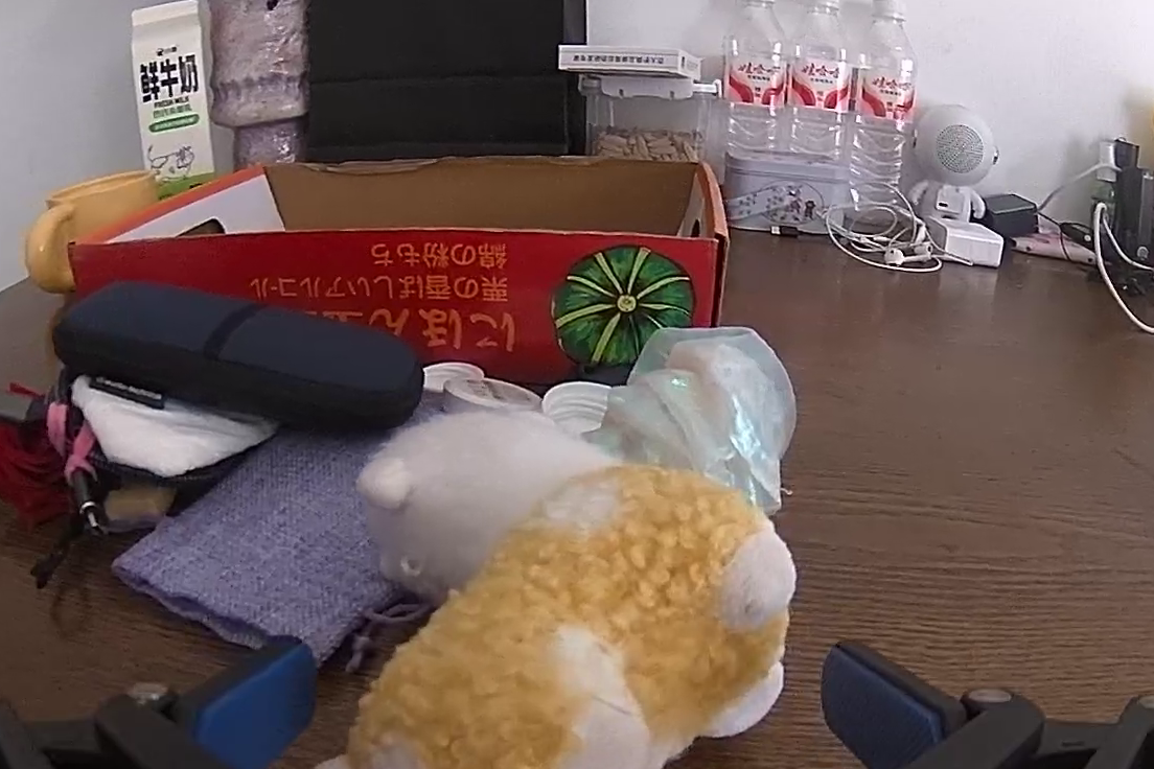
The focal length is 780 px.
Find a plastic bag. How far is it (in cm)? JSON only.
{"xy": [706, 402], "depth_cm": 21.4}
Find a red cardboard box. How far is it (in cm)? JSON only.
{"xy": [531, 271], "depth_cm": 30.9}
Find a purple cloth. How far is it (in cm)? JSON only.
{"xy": [276, 554], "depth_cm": 21.7}
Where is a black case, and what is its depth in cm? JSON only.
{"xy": [212, 351], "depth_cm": 23.8}
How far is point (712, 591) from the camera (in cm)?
14.3
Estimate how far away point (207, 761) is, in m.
0.070
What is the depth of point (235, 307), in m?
0.266
